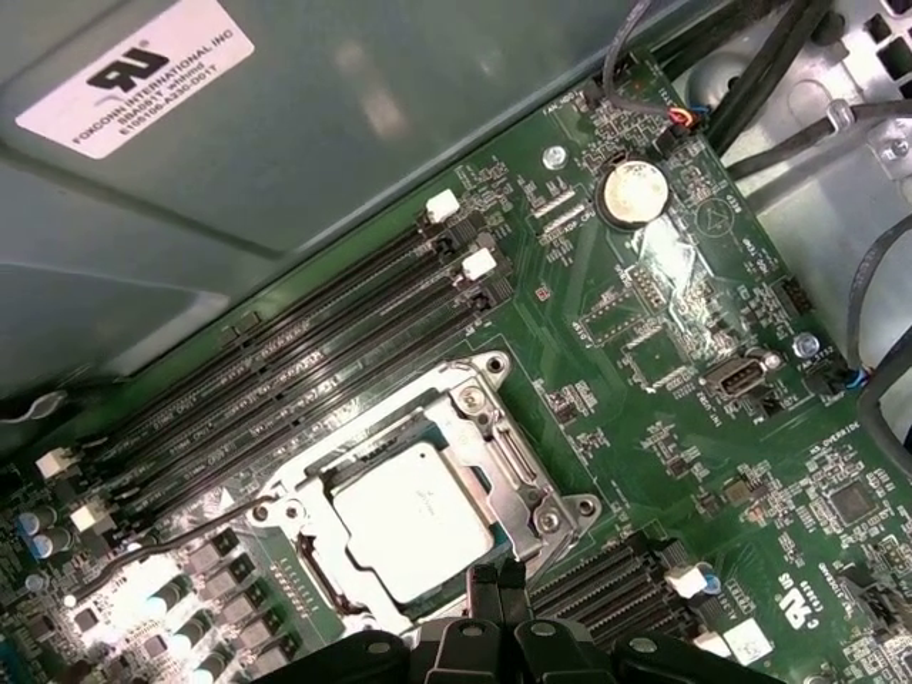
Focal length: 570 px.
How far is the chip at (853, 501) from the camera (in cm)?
17.4
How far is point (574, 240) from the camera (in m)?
0.18
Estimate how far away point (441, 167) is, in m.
0.18
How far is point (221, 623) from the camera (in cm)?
19.3
